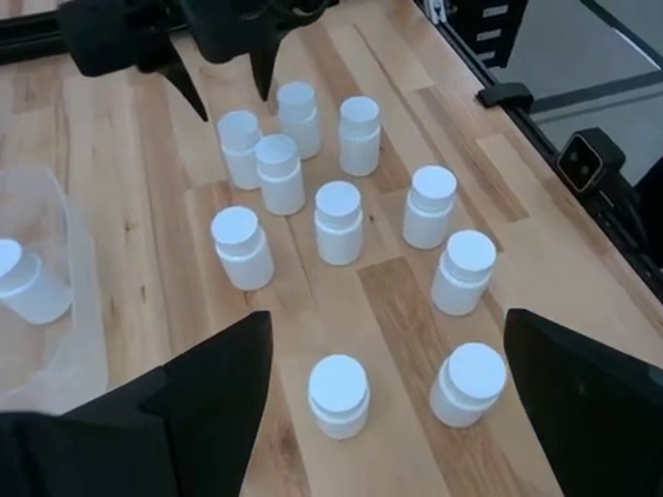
Is the surface at (238,464) less than 180 millimeters away from where the picture was taken? (Y/N)
=> Y
The surface at (287,336) — depth? No need to be exact.
=> 364 millimeters
Work out whether the surface at (254,176) or the surface at (399,362) is the more distant one.
=> the surface at (254,176)
Depth reading at the surface at (521,49)? No need to be exact.
=> 1946 millimeters
